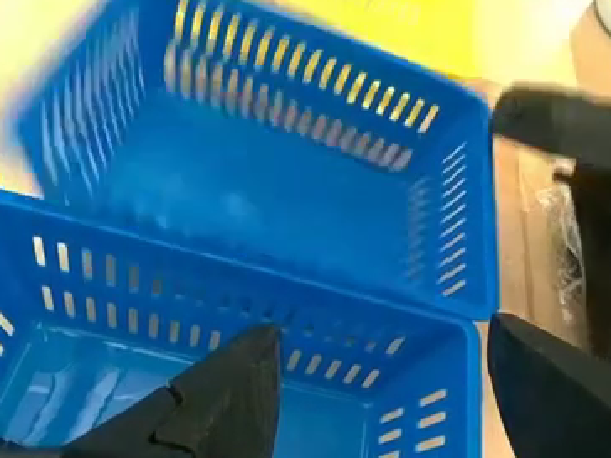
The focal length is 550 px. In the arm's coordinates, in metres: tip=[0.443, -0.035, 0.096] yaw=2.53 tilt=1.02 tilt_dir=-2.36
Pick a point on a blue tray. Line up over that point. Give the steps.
Blue tray: at (319, 453)
Where the gripper would land: (286, 454)
Gap right in the image ≈ 0.012 m
Gap up in the image ≈ 0.001 m
Image right, in the arm's axes = (cos(yaw), sin(yaw)) = (cos(2.53), sin(2.53)) = (-0.819, 0.574)
Image up, in the arm's axes = (-sin(yaw), cos(yaw)) = (-0.574, -0.819)
Move = gap right * image right + gap up * image up = 0.012 * (-0.819, 0.574) + 0.001 * (-0.574, -0.819) = (-0.010, 0.006) m
New position = tip + move = (0.443, -0.035) + (-0.010, 0.006) = (0.433, -0.029) m
Distance to move = sqrt((-0.010)^2 + 0.006^2) = 0.012 m
Lined up to begin with (within 0.02 m)? 0.012 < 0.02, so yes
